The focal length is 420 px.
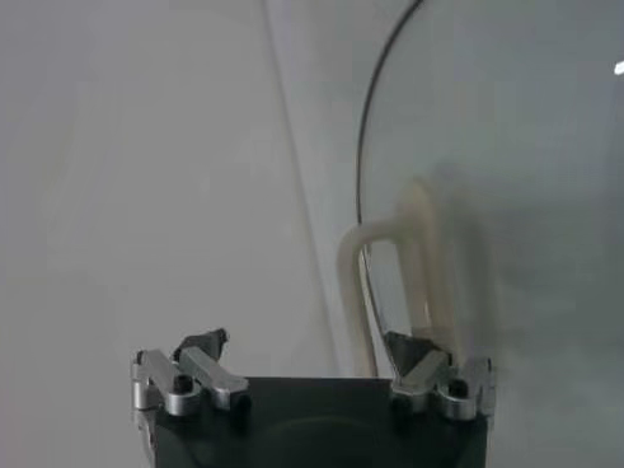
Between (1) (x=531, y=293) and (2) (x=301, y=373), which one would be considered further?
(2) (x=301, y=373)

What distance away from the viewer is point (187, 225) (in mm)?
497

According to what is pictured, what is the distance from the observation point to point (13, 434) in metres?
0.455

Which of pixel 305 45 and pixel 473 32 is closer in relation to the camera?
pixel 473 32

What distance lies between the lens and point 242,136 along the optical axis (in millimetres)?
510

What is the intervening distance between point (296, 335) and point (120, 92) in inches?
14.20

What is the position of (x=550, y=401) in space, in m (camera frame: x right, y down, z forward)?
(0.102, 0.072, 0.182)

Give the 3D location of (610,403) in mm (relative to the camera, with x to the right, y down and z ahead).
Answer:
(108, 61, 154)

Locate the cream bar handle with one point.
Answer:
(373, 286)

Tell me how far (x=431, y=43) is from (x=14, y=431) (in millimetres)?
566

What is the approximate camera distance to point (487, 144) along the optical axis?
182 mm

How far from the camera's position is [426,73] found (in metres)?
0.211

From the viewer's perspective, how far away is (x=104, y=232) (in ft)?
1.561

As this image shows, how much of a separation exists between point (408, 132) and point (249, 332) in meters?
0.351

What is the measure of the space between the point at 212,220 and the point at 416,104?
0.332 metres

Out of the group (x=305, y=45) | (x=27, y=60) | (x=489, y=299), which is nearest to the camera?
(x=489, y=299)

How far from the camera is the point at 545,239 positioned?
165 mm

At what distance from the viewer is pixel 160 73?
19.23 inches
